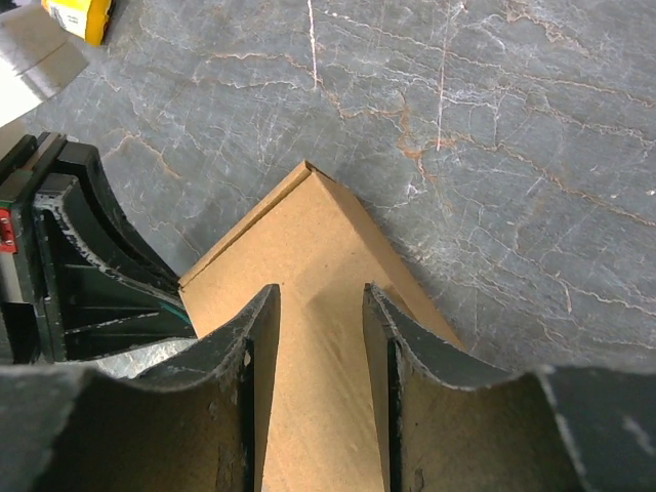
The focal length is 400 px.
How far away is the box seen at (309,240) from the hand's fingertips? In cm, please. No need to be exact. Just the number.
3
